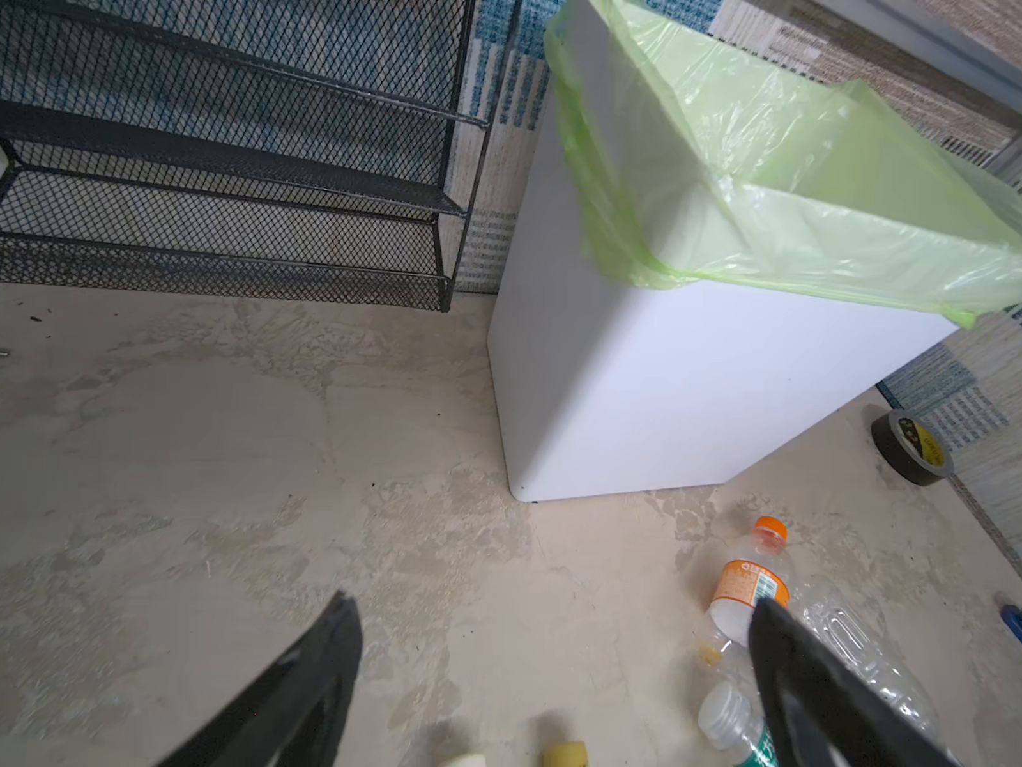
[request] Suppose someone at the camera is told the white cap located at [725, 712] is rightward of the dark tape roll located at [913, 451]. Were they told the truth?
[reply] No.
[request] If the photo were flipped vertically, which side would the dark tape roll located at [913, 451] be on, right or left?
[reply] Right.
[request] Suppose the picture is drawn on a screen starting at its top row. Which shows up first, the white cap located at [725, 712] or the dark tape roll located at [913, 451]?
[reply] The dark tape roll.
[request] Which way, left or right, should you tell someone standing in front of the camera and facing it to turn so the white cap located at [725, 712] is straight ahead?
[reply] Left.
